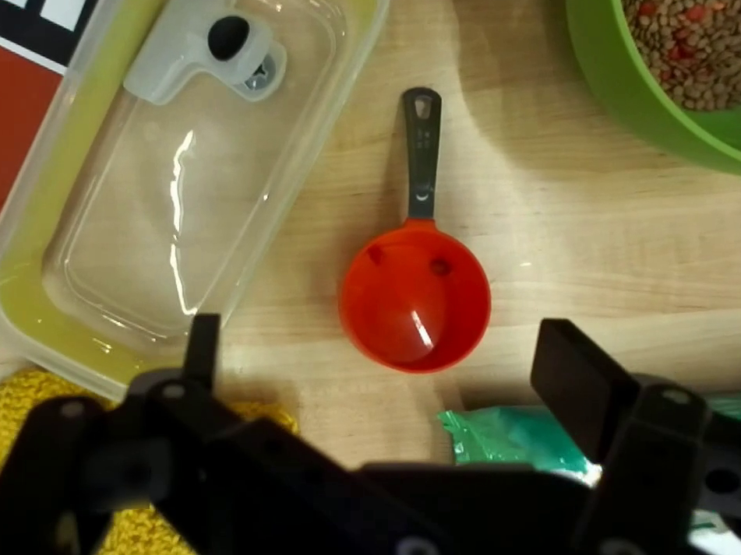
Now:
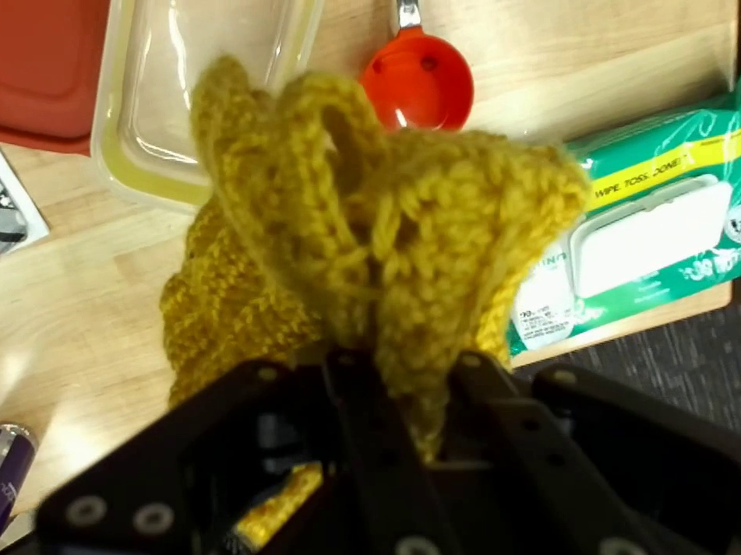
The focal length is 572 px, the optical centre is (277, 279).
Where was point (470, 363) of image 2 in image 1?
on the gripper
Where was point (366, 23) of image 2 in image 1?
[371, 204]
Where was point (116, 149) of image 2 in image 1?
[31, 281]
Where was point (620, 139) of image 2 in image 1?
hidden
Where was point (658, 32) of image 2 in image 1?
[734, 294]
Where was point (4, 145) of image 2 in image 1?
out of view
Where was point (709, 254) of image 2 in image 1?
out of view
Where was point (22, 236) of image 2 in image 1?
out of view
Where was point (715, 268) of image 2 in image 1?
out of view
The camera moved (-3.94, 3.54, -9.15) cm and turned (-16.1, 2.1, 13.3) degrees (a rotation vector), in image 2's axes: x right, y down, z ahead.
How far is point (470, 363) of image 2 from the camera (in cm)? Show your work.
Match in image 1: it moves with the camera, so can't triangulate
Depth ≈ 12.7 cm
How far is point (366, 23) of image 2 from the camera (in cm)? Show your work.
Match in image 1: (371, 204)
Lens distortion: small
Corrected for the turn = (371, 204) rotated by (16.1, -2.1, -13.3) degrees = (316, 12)
Shift in x = 316 - 366 = -50 px
Pixels from centre = 316 - 277 = 39 px
Depth = (focal length × move right - pixels from centre × move ahead) / shift = (572 × (-3.94) - 39 × (-9.15)) / (-50) = (-2253.68 - (-356.85)) / (-50) = -1896.83 / (-50) = 37.9 cm
